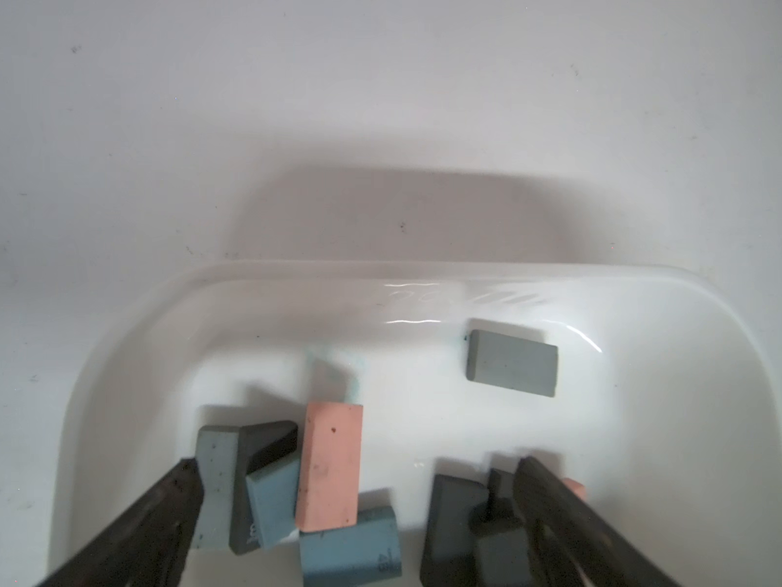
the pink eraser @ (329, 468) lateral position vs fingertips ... Left: 1 cm
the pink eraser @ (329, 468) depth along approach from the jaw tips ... 3 cm
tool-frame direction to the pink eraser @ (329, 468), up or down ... Down
